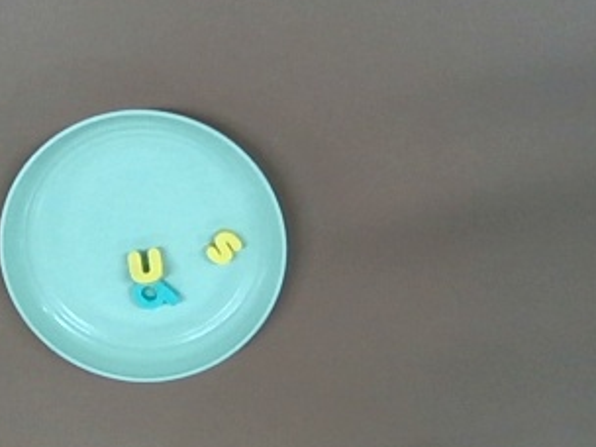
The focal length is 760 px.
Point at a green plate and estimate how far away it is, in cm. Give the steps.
Location: (53, 285)
Edge pixels: (143, 110), (143, 381)
Apparent span = 381 - 110 = 271 px
Actual span ≈ 19.6 cm
Depth = focal length × actual span / apparent span = 760 × 19.6 / 271 = 55.0 cm
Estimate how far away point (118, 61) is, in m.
0.506
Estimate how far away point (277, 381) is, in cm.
57.7
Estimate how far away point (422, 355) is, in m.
0.567
